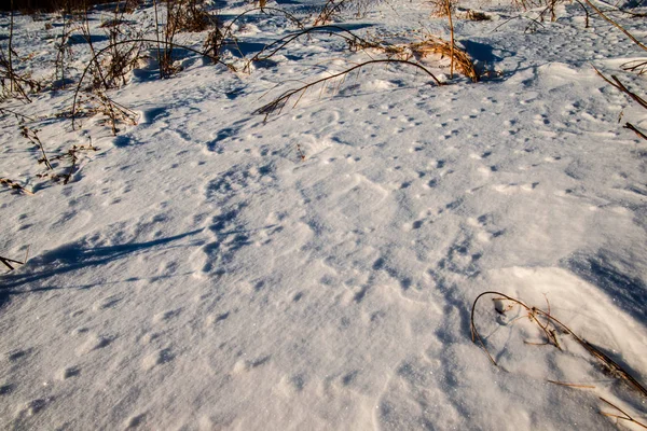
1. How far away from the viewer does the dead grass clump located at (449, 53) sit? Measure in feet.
7.7 feet
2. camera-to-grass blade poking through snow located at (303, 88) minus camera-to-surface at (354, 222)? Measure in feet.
2.5 feet
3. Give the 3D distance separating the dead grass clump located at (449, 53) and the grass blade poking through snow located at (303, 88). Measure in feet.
2.7 feet
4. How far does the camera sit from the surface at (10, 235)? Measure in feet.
4.9 feet
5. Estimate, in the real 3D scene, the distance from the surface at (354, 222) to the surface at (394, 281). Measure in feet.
0.9 feet
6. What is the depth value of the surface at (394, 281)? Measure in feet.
4.0 feet
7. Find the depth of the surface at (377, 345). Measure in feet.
3.6 feet
